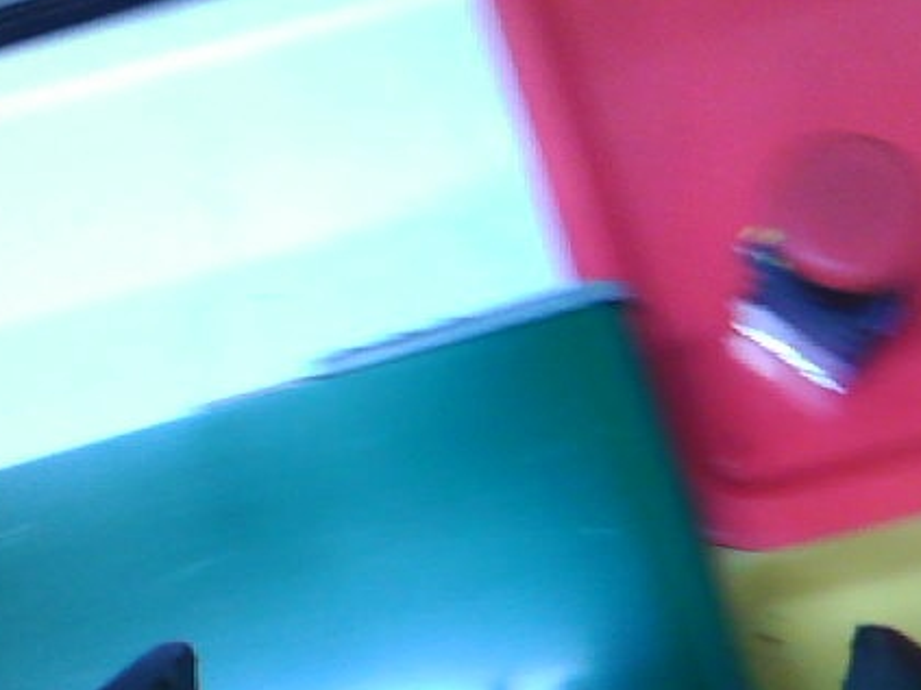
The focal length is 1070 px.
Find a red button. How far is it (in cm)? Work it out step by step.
Location: (852, 210)
Endpoints: (842, 289), (858, 135)
Apparent size = √((858 − 842)² + (289 − 135)²) = 155 px
Real size ≈ 3.7 cm
Distance = focal length × real size / apparent size = 1070 × 3.7 / 155 = 25.5 cm
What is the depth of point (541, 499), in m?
0.25
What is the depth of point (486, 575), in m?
0.25
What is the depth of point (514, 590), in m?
0.24
